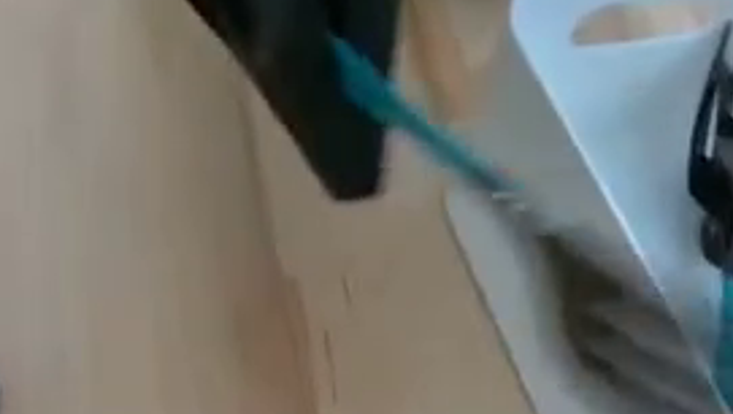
### How far apart are pixel (334, 82) and pixel (450, 60) in real space, point to point? Tell me briefly.
Roughly 7.5 inches in a straight line.

### Camera-wise, pixel (334, 82) or pixel (282, 361), which is closer? Tell me briefly.
Pixel (334, 82), I think.

### Pixel (206, 391) or pixel (382, 36): which one is farther away from the camera? Tell me briefly.
Pixel (206, 391) is more distant.

### How far off is pixel (572, 307) from whoever took this picture? Tell me briefly.
That's 10.3 inches.

### Tell me the distance from the camera to pixel (363, 69). Tell me briefly.
Pixel (363, 69) sits about 7.7 inches away.

